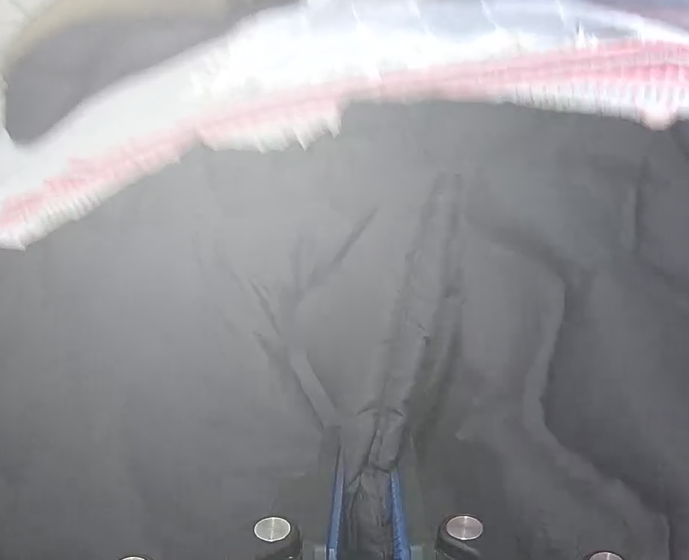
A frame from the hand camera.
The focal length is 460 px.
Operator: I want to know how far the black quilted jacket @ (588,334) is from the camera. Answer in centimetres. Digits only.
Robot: 13.0
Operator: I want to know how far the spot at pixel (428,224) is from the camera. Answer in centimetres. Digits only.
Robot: 17.9
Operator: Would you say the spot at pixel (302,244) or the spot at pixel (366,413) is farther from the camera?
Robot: spot at pixel (302,244)
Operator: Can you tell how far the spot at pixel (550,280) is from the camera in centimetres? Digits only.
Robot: 14.9
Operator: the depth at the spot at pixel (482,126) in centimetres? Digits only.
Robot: 26.3
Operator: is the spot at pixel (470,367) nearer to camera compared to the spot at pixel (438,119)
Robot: yes
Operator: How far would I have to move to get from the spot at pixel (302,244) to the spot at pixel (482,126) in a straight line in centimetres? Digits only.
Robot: 14.7
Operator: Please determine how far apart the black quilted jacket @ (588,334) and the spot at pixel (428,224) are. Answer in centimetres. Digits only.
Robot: 7.6
